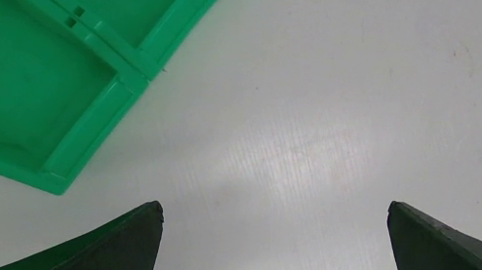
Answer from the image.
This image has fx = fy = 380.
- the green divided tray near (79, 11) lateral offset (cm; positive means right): -14
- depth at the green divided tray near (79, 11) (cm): 27
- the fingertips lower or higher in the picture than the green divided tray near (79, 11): lower
